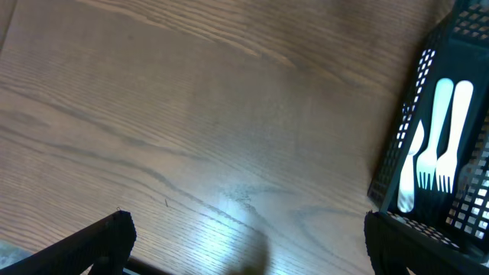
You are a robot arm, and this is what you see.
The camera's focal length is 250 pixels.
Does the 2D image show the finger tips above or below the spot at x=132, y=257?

Above

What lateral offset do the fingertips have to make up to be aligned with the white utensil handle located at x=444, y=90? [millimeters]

Right by 283 mm

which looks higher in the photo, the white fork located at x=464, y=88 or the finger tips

The white fork located at x=464, y=88

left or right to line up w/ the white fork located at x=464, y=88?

Right

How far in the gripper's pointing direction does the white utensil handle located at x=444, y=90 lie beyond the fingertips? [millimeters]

Approx. 275 mm

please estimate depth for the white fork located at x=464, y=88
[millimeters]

Approx. 349 mm

